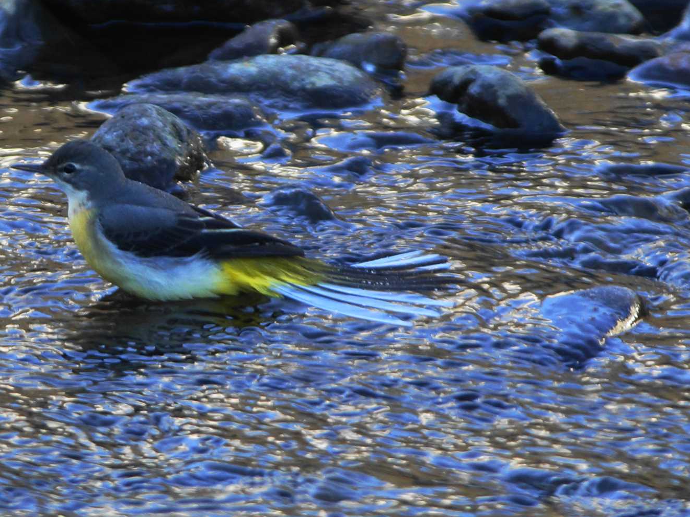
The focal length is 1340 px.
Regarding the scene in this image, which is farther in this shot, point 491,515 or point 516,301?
point 516,301

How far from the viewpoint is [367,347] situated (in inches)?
248

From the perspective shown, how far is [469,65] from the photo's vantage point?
9.73 metres

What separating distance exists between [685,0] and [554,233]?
5418mm

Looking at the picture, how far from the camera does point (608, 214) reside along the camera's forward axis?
7791 mm

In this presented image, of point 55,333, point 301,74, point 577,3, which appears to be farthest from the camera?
point 577,3

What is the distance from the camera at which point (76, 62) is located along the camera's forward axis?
412 inches

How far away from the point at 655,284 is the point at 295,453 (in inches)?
100

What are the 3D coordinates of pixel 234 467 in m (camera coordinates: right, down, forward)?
(-0.43, 0.81, 5.18)

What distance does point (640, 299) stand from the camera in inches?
263

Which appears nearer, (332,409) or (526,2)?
(332,409)

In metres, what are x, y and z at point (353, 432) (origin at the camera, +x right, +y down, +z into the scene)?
(0.03, 0.72, 5.51)

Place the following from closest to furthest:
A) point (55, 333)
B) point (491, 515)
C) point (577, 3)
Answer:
point (491, 515) → point (55, 333) → point (577, 3)

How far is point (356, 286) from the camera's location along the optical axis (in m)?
6.81

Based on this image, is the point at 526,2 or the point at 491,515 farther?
the point at 526,2

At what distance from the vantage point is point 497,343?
20.6 ft

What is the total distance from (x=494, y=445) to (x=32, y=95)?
552cm

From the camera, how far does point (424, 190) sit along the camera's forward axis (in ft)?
27.0

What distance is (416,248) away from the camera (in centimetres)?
736

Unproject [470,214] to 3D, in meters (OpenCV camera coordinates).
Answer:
(0.73, -0.26, 7.86)

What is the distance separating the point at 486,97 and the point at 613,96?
1190mm

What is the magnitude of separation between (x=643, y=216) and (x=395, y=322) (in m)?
1.99

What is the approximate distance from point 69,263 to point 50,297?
470 mm
